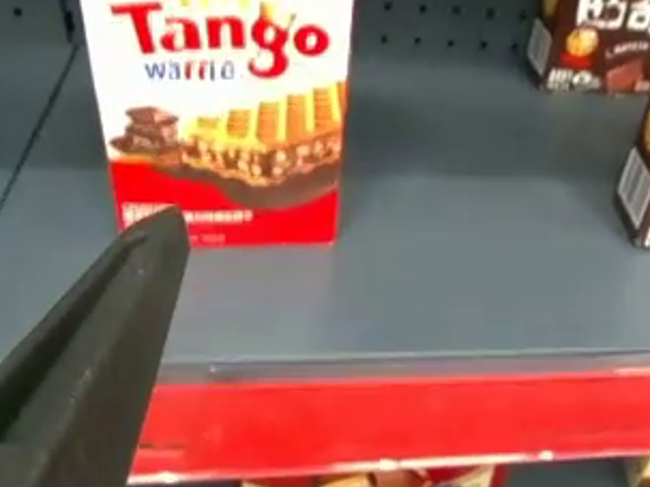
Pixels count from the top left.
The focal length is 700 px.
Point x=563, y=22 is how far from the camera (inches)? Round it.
Looks like 17 inches.
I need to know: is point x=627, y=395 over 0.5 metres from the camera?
no
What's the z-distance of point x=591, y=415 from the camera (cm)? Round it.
That's 28 centimetres.
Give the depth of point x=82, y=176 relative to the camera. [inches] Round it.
Maybe 14 inches.
